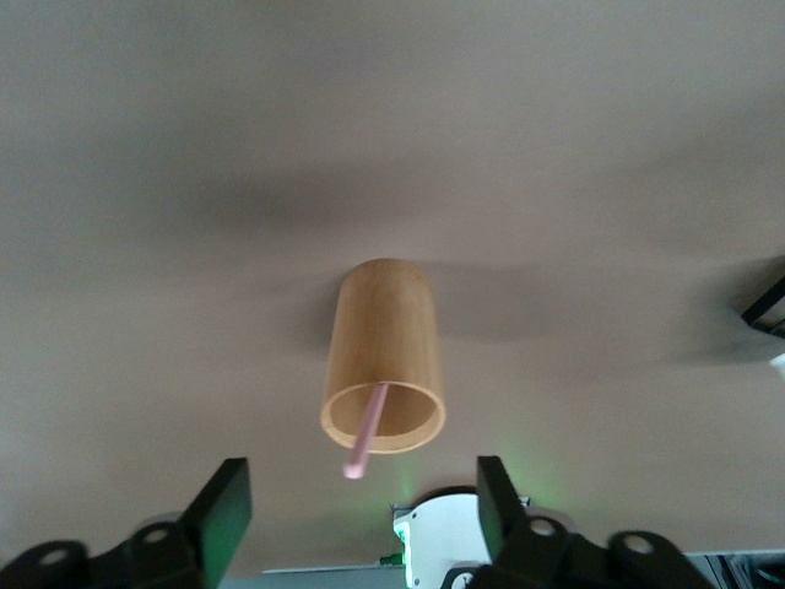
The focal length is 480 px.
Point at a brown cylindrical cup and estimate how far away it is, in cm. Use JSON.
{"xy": [382, 357], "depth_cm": 30.2}
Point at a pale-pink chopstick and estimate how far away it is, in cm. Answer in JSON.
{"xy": [367, 436], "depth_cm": 24.8}
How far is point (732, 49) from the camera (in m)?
0.281
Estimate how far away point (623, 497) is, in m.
0.626
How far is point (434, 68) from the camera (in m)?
0.290
